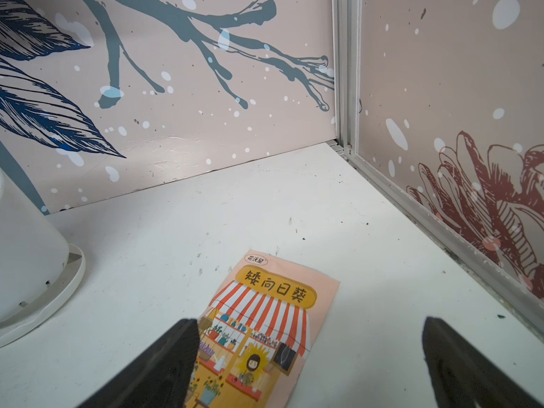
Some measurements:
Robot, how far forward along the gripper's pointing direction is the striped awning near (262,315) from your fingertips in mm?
around 86 mm
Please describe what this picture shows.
The picture shows a colourful illustrated packet lying on a white surface between two dark gripper fingers, with part of a white round object at the left and panels decorated with leaves, branches and flowers behind.
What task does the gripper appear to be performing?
The gripper appears to be positioned to pick up the flat printed packet.
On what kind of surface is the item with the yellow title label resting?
It is resting on a flat white surface.
